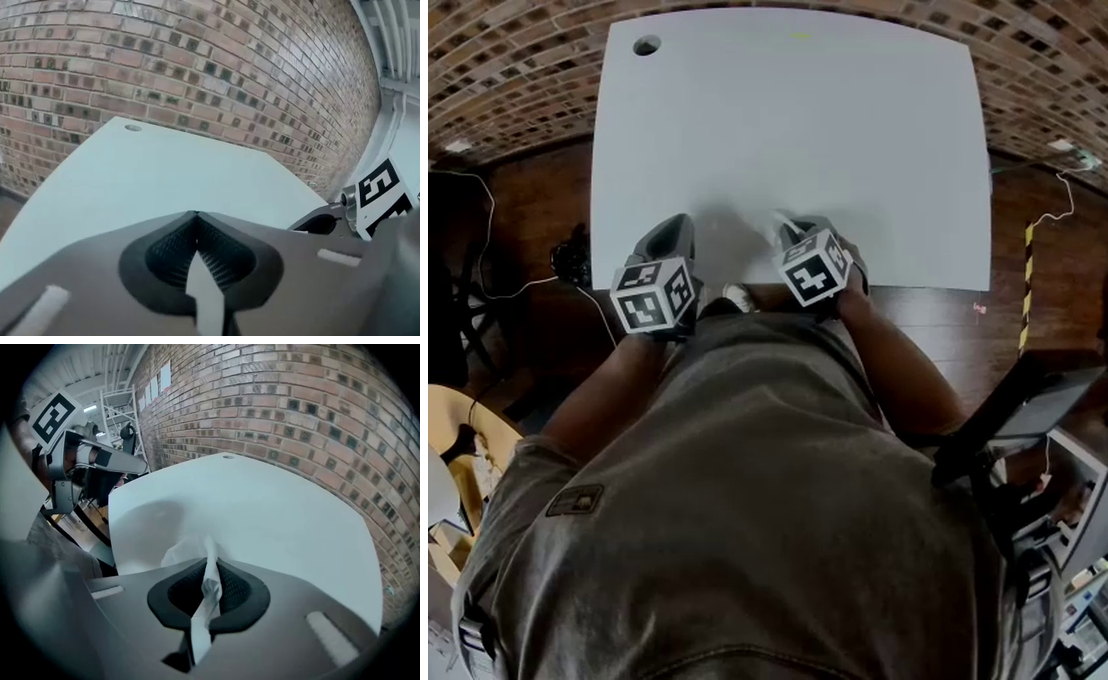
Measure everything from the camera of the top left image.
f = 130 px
[request] For the log: distance between the brick wall near (177, 33) and point (273, 224) (mm)?
[reply] 645
[request] i need the depth for the brick wall near (177, 33)
Use mm.
[reply] 331
[request] Is point (108, 80) nearer the camera than point (211, 108) is? Reply YES or NO.
[reply] YES
[request] Distance of point (200, 200) from the lens (mm)?
[reply] 248
[request] Camera distance of point (276, 213) (mm)?
[reply] 299
[request] Estimate the distance that separates point (220, 205) and point (211, 108). Use mm.
[reply] 436
[request] What is the depth separation between point (220, 205) and point (236, 118), the farther of the two (mm)?
[reply] 355
